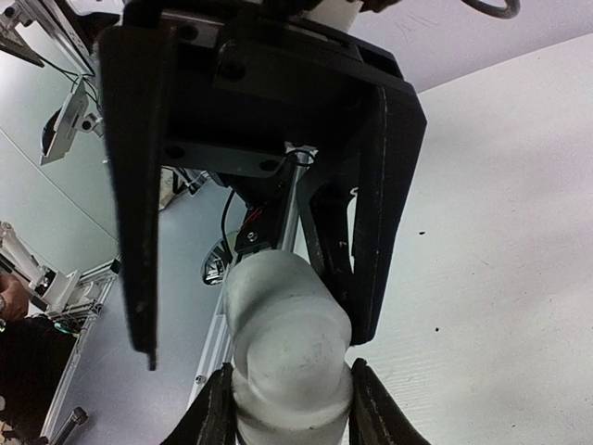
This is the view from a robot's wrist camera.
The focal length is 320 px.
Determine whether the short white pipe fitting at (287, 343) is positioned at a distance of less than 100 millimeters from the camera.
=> Yes.
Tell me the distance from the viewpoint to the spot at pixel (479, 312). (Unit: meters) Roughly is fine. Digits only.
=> 0.21
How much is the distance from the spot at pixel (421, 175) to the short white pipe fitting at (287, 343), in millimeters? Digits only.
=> 332
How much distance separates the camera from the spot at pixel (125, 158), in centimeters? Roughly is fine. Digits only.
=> 6
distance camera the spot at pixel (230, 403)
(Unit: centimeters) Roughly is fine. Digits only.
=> 7
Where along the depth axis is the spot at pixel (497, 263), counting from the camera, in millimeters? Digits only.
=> 229
